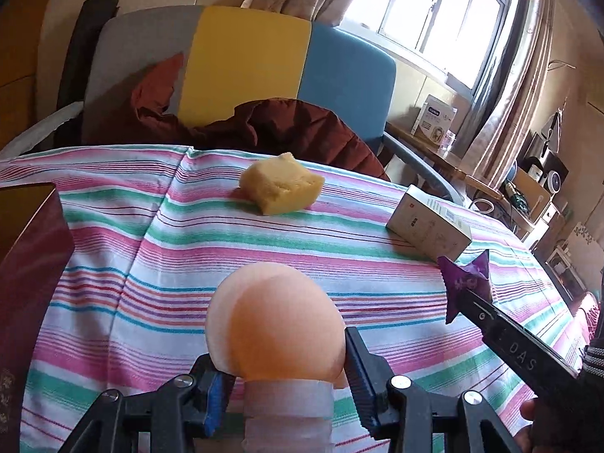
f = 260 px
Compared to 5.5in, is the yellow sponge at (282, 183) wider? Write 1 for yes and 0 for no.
0

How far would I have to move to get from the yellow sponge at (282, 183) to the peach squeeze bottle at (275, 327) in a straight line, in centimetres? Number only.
16.9

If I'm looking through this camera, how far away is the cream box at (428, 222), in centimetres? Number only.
26.1

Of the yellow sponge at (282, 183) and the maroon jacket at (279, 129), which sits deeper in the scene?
maroon jacket

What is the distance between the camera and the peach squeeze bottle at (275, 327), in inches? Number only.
3.6

